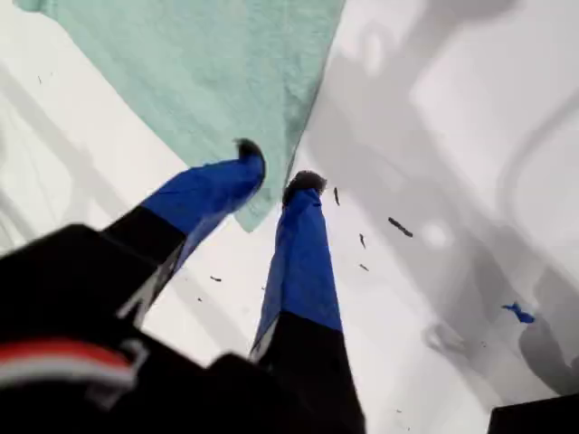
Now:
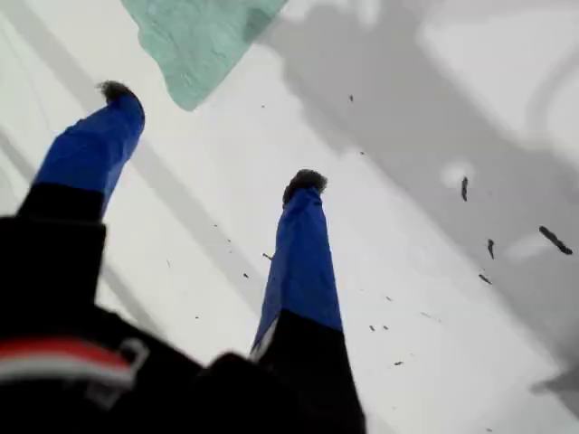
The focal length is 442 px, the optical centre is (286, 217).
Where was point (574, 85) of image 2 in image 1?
[390, 90]
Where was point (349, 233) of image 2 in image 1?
[266, 234]
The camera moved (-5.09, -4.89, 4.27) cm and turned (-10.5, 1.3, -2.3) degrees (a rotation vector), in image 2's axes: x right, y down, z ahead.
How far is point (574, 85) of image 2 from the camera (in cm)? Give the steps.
Same point in image 1: (390, 90)
Lens distortion: small
Corrected for the turn = (390, 90) rotated by (10.5, -1.3, 2.3) degrees = (394, 2)
Shift in x = 394 - 574 = -180 px
Pixels from centre = 394 - 286 = 108 px
Depth = (focal length * move right - pixels from centre * move ahead) / shift = (442 * (-5.09) - 108 * 4.27) / (-180) = (-2249.78 - 461.16) / (-180) = -2710.94 / (-180) = 15.1 cm
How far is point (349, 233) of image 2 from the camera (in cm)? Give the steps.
Same point in image 1: (266, 234)
Lens distortion: small
Corrected for the turn = (266, 234) rotated by (10.5, -1.3, 2.3) degrees = (257, 151)
Shift in x = 257 - 349 = -92 px
Pixels from centre = 257 - 286 = -29 px
Depth = (focal length * move right - pixels from centre * move ahead) / shift = (442 * (-5.09) - (-29) * 4.27) / (-92) = (-2249.78 - (-123.83)) / (-92) = -2125.95 / (-92) = 23.1 cm
